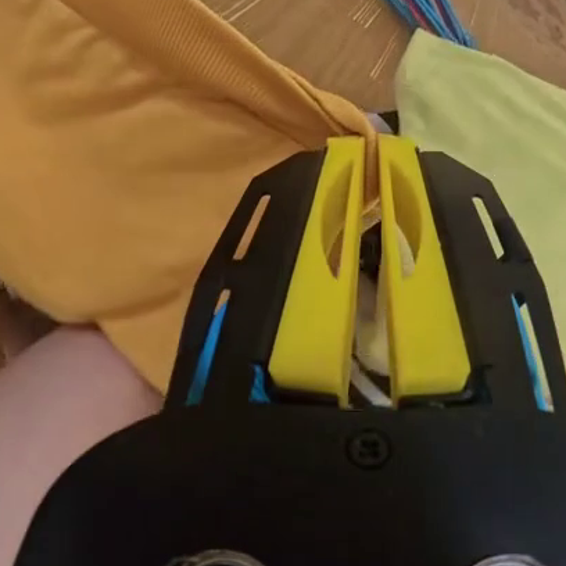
What's the distance from my viewpoint to pixel column 483, row 124?
Answer: 279 mm
Camera-to-pixel column 70, row 439 range?
Answer: 288 mm
What's the camera's distance to pixel column 487, row 78?
Answer: 292 mm
If you stretched a string from pixel column 483, row 124 straight to pixel column 70, row 439, how long would it be?
Answer: 426 mm
